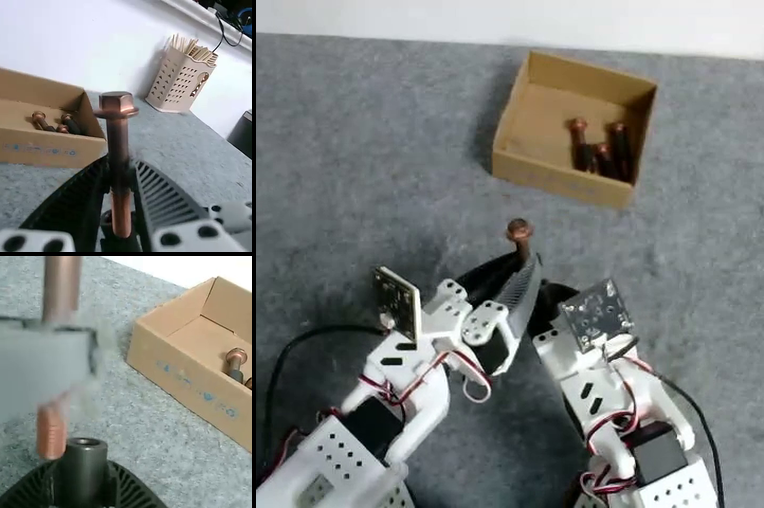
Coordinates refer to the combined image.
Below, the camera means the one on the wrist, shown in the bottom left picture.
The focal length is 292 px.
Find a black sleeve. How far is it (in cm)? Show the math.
Location: (78, 484)
Endpoints: (52, 481), (106, 491)
Apparent size = sqrt((106 - 52)^2 + (491 - 481)^2) = 55 px
True size: about 2.3 cm
Depth = focal length * true size / apparent size = 292 * 2.3 / 55 = 12.2 cm
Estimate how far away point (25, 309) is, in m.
0.346
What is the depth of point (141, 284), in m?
0.417
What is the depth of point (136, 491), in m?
0.106
